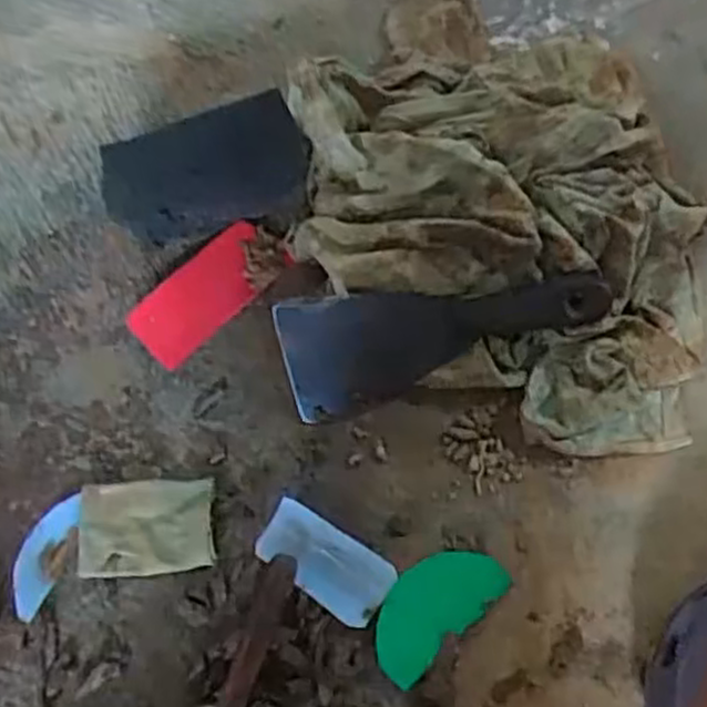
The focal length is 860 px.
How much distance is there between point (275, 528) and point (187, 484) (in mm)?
60

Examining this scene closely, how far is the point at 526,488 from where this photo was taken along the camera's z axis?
485 mm

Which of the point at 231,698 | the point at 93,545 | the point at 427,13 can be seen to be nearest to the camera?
the point at 231,698

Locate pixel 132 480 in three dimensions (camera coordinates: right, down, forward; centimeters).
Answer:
(-12.8, 7.4, 49.5)

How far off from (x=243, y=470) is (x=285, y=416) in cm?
4.1

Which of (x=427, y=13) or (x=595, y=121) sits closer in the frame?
(x=595, y=121)

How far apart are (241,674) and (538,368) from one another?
0.792ft

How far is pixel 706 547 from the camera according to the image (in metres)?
0.468

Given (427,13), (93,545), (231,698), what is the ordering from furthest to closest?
(427,13), (93,545), (231,698)

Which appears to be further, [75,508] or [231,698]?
[75,508]

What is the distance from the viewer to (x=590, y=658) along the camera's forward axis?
0.447 meters

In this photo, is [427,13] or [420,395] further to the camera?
[427,13]

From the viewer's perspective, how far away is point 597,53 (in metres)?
0.581

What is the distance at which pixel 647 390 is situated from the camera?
496 mm

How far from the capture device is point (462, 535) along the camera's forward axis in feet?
1.560

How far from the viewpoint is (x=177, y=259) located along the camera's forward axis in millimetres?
562

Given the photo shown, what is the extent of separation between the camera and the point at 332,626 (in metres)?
0.456

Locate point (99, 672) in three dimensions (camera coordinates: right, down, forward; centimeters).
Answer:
(-13.6, 17.0, 45.2)

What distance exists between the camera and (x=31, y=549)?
19.03 inches

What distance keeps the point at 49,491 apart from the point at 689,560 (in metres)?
0.366

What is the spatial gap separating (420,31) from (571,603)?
39.9cm

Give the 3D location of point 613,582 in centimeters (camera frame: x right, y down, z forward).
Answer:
(14.3, 12.6, 46.3)

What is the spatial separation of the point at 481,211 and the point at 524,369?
96mm
